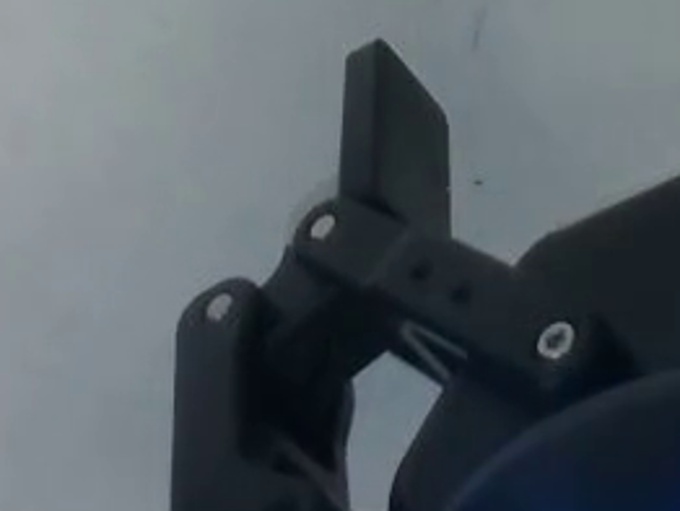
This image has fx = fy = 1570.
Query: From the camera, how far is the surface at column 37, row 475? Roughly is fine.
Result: About 21 inches
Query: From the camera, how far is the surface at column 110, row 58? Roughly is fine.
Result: About 16 inches
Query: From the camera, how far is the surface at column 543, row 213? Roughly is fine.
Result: About 17 inches
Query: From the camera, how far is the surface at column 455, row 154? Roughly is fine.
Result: About 16 inches
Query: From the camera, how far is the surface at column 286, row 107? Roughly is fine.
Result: About 16 inches
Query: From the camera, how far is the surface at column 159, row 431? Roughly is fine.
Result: About 20 inches
